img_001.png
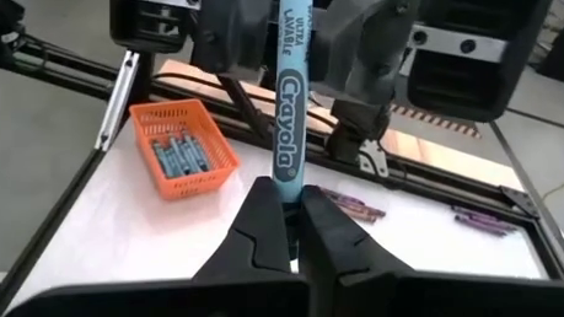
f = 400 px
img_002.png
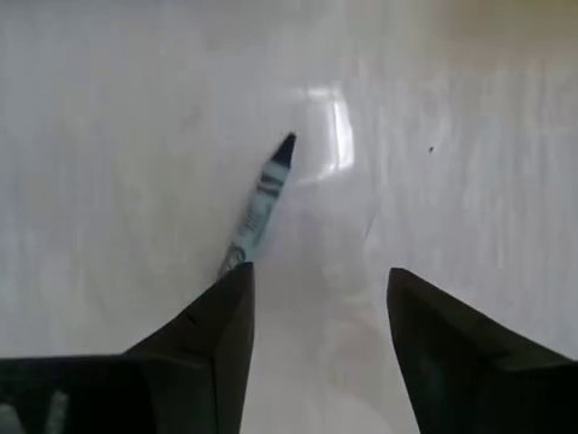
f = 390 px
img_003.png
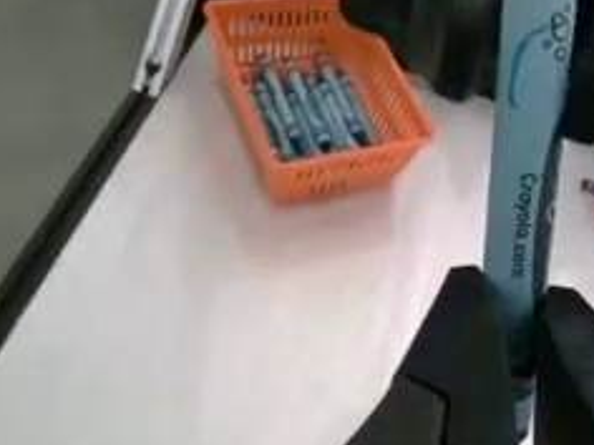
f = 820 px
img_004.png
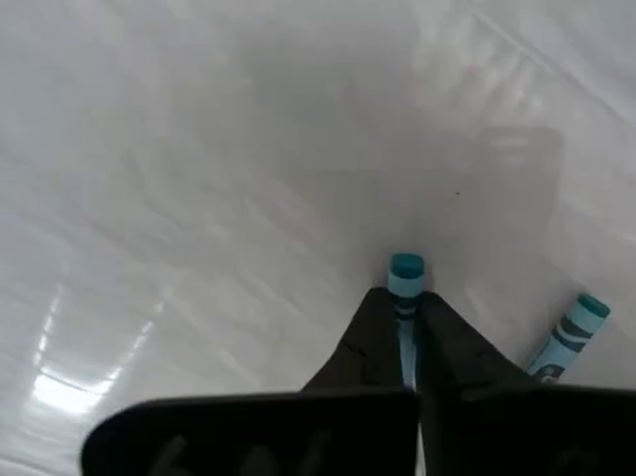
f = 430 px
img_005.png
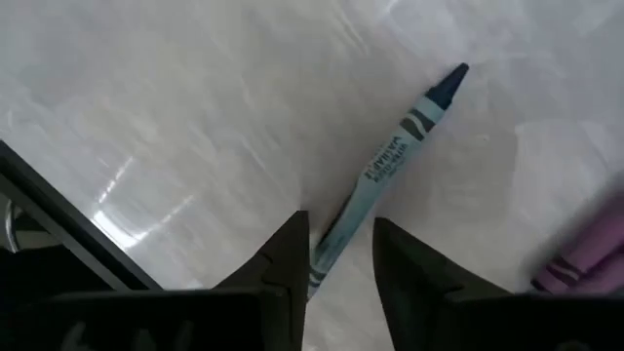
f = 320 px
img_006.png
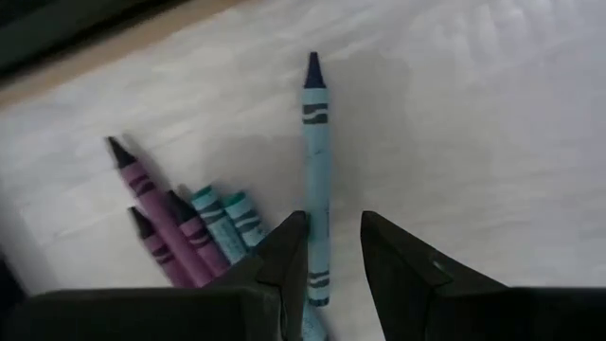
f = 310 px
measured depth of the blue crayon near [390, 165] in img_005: 0.09 m
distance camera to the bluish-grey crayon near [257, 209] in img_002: 0.14 m
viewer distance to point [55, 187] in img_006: 0.13 m
